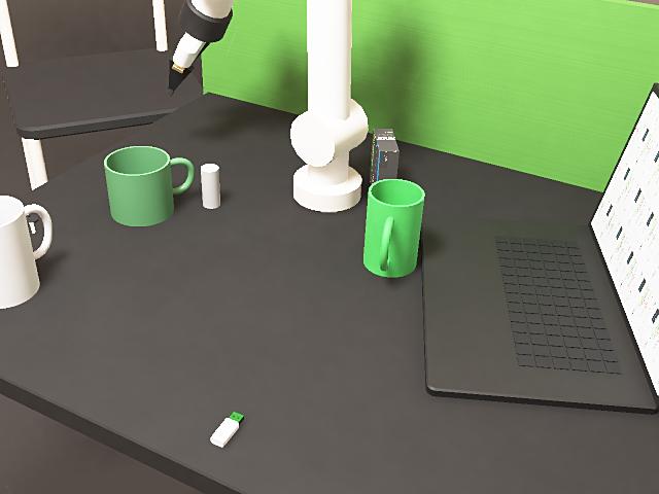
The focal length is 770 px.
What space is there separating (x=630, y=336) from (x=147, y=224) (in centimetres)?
63.9

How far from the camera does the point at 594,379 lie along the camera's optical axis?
0.826 m

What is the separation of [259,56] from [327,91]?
388mm

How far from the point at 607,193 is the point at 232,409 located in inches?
23.25

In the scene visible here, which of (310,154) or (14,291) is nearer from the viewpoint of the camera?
(14,291)

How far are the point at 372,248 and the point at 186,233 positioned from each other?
0.263 metres

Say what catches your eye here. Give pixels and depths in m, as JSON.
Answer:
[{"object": "cylinder", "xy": [210, 185], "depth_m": 1.092}, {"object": "plug", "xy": [227, 429], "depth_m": 0.751}, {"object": "laptop", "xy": [552, 297], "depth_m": 0.944}, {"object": "box", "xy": [383, 155], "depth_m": 1.099}]

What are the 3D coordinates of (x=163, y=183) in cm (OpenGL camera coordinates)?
(-22.7, 8.6, -105.3)

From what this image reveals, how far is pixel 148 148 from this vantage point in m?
1.093

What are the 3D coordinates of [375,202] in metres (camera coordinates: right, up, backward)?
(0.056, 0.055, -0.942)

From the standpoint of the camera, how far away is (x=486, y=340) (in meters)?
0.873

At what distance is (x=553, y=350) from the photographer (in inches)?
33.90

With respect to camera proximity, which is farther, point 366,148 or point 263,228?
point 366,148

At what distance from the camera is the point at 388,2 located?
3.984 ft

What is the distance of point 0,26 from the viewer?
1876 mm

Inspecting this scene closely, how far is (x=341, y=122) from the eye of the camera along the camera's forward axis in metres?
1.059

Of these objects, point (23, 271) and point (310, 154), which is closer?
point (23, 271)

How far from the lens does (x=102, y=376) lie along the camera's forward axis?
81.9cm
